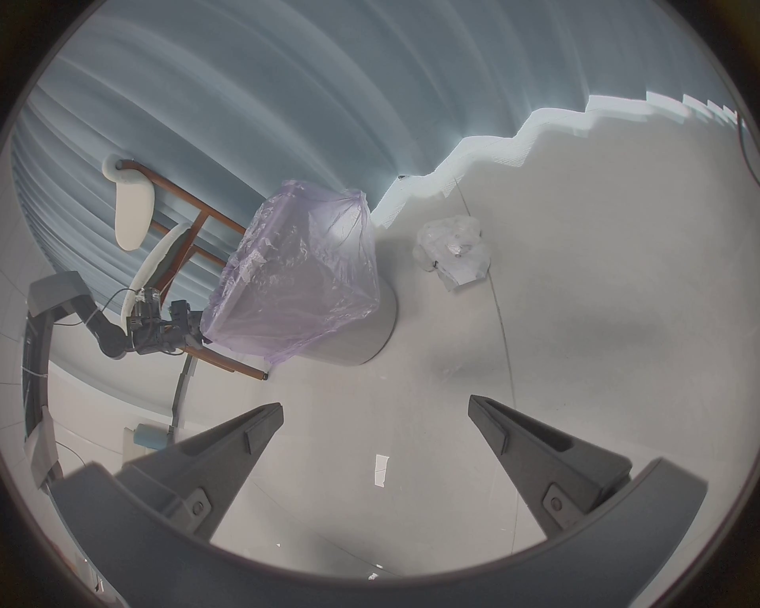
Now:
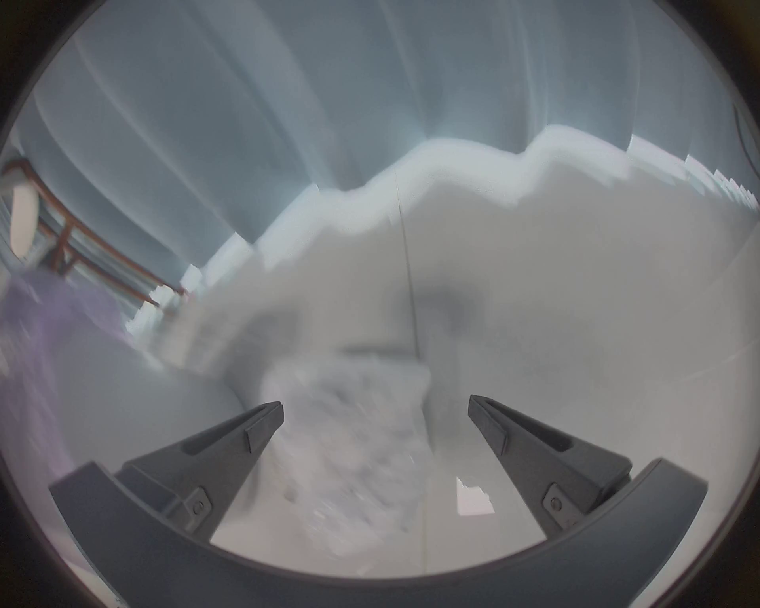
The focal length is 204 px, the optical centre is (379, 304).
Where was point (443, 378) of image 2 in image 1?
[487, 233]
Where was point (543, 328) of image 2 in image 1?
[528, 206]
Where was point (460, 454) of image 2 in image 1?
[501, 256]
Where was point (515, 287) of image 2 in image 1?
[514, 195]
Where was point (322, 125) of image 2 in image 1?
[408, 140]
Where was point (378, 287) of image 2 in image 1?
[451, 212]
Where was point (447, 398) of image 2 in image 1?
[491, 239]
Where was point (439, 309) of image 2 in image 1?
[481, 211]
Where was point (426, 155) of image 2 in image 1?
[464, 148]
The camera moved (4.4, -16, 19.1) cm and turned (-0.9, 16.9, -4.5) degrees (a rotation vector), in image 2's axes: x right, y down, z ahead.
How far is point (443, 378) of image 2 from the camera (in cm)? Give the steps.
Same point in image 1: (487, 233)
Lens distortion: too large to triangulate
Depth: about 13.8 cm
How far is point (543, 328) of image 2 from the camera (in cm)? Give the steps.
Same point in image 1: (528, 206)
Lens distortion: too large to triangulate
Depth: about 12.1 cm
